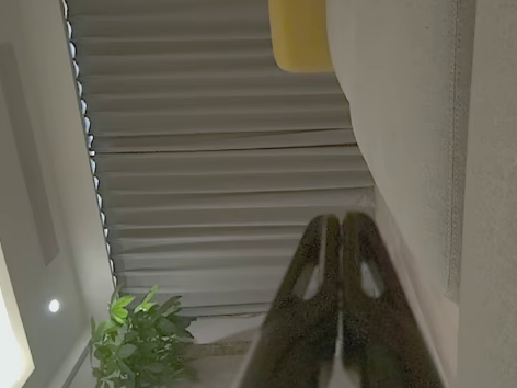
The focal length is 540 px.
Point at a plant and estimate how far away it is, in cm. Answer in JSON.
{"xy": [142, 339], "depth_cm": 336.7}
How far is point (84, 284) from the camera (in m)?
4.100
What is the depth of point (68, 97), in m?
3.604
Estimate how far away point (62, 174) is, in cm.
378.2
